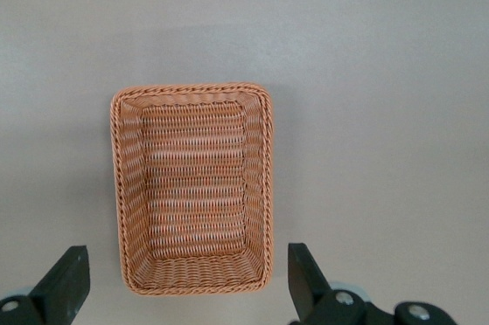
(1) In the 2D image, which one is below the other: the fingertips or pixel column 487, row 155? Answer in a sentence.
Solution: The fingertips appear below pixel column 487, row 155 in the 2D image.
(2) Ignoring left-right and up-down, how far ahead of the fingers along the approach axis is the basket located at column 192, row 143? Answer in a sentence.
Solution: The approach depth from the fingertips to the basket located at column 192, row 143 is about 40.6 centimeters.
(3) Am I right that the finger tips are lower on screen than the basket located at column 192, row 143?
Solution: Yes.
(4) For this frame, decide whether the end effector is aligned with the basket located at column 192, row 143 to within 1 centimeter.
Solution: No.
